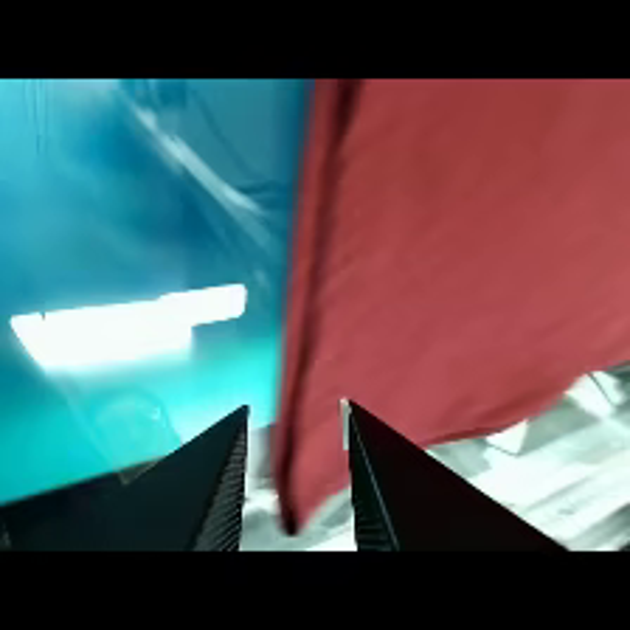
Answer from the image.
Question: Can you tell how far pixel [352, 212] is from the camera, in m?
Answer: Maybe 0.229m.

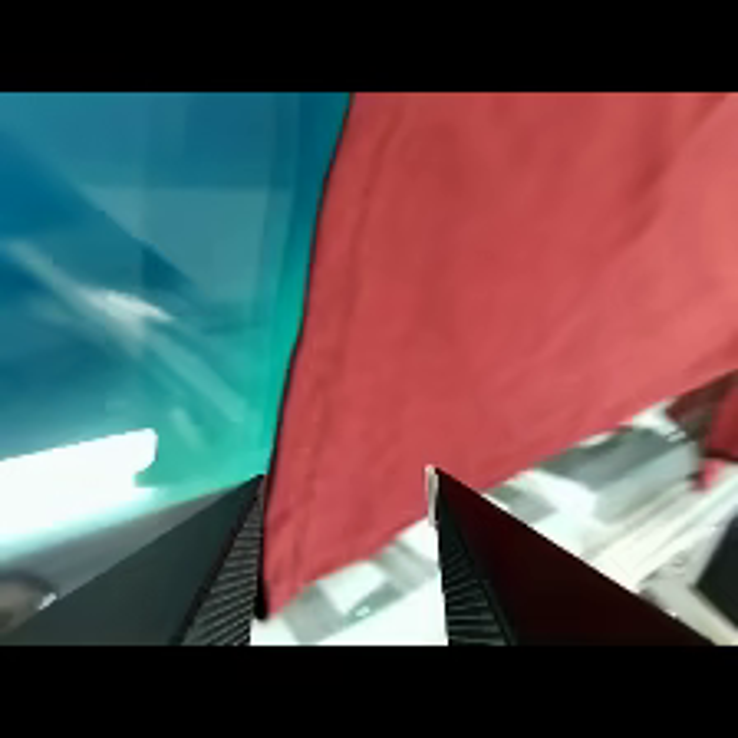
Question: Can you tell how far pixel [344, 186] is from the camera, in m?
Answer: Maybe 0.221m.

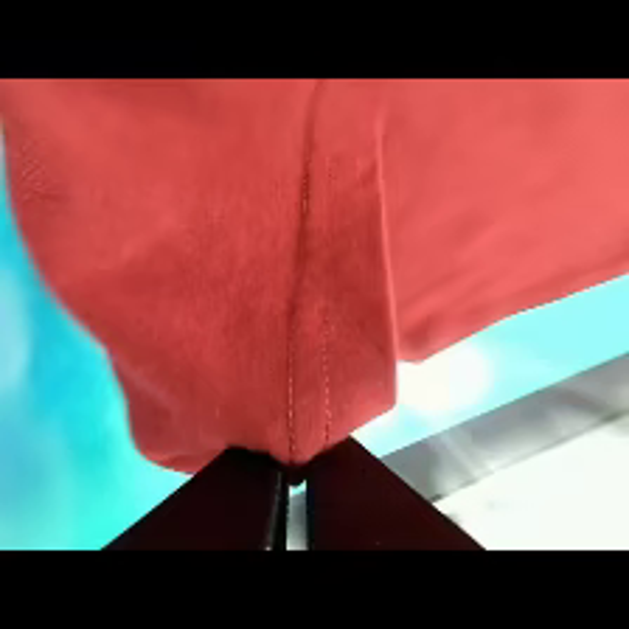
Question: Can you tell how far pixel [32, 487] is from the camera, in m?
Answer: Maybe 0.265m.

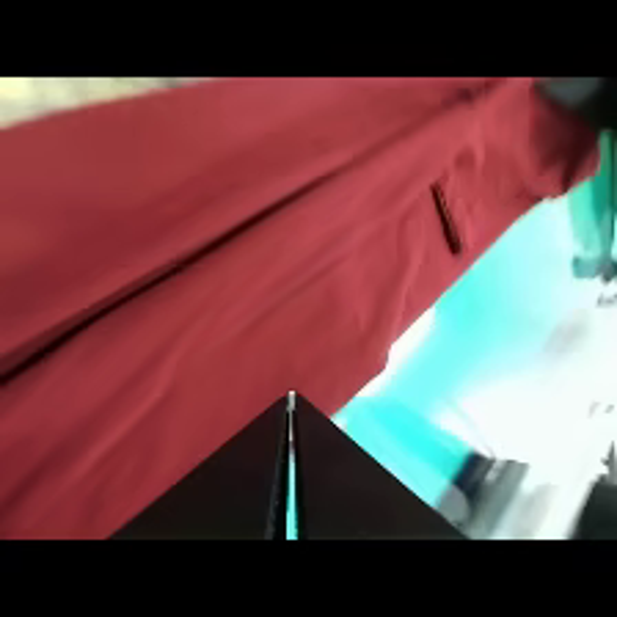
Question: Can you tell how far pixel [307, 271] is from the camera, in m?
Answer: Maybe 0.388m.

